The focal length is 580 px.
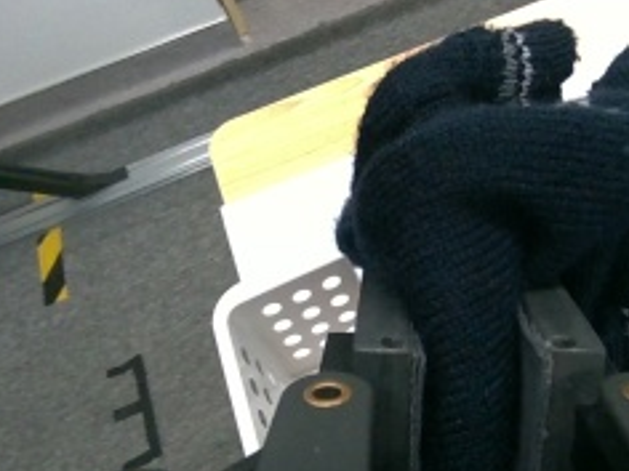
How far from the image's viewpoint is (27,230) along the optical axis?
1.284 metres

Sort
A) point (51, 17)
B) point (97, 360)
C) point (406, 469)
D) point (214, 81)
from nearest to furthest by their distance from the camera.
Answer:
1. point (406, 469)
2. point (97, 360)
3. point (51, 17)
4. point (214, 81)

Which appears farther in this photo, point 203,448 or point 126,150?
point 126,150

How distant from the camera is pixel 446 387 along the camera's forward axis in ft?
0.261

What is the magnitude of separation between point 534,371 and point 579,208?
24 mm

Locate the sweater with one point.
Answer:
[470, 296]

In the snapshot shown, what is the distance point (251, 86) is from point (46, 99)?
46.0cm

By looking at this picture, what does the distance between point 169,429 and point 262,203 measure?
2.289 ft

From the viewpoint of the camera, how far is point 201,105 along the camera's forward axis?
1385 millimetres

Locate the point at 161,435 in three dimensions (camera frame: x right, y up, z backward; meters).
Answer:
(-0.246, -0.327, -0.966)

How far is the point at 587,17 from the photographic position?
439 mm

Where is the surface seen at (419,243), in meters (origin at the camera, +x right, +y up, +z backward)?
(0.015, -0.001, -0.082)

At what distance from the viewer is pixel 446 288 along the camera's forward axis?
0.265 ft

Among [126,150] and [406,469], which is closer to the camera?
[406,469]

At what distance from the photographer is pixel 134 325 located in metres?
1.092

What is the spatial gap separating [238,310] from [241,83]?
47.51 inches

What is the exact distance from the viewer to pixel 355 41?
4.556ft

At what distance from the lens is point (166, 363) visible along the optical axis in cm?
103.5
